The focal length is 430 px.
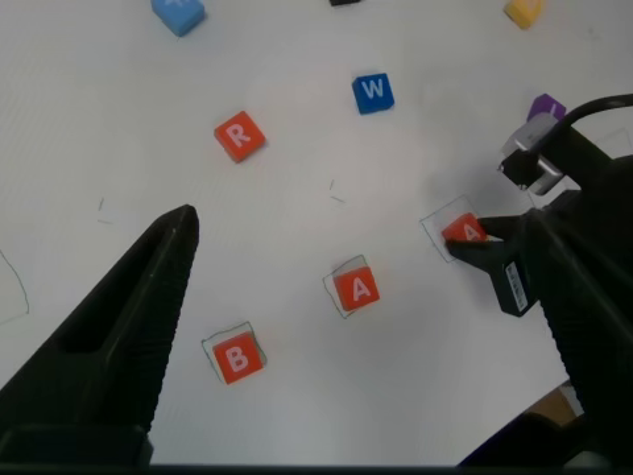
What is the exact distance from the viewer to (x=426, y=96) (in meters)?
0.406

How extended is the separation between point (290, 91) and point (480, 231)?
0.212 meters

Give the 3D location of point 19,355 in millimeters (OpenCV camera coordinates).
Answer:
(-210, 83, 300)

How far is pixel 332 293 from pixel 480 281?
0.146 meters

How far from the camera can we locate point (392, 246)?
0.381 meters

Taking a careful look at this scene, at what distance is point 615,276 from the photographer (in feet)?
0.287

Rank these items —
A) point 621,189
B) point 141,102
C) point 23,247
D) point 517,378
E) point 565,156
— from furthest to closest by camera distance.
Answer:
1. point 517,378
2. point 141,102
3. point 23,247
4. point 565,156
5. point 621,189

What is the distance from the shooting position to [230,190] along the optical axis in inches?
13.75

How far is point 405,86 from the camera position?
401mm

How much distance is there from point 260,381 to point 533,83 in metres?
0.402

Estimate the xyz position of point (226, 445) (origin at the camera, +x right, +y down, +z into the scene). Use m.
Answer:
(-0.069, 0.160, 0.328)

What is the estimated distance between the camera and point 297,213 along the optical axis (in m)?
0.362

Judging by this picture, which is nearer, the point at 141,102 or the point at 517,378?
the point at 141,102

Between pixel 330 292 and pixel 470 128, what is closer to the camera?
pixel 330 292

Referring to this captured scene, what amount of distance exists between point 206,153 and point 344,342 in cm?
19.4

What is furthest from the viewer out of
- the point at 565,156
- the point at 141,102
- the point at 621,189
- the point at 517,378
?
the point at 517,378

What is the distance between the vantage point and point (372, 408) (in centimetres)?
36.0

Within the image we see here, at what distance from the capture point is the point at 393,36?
403mm

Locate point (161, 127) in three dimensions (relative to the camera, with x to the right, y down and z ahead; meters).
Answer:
(-0.124, -0.088, 0.341)

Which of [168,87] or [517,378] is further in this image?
[517,378]

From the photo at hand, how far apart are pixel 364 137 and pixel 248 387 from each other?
235mm

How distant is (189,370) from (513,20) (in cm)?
46.4

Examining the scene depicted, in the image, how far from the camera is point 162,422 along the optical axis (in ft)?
1.044
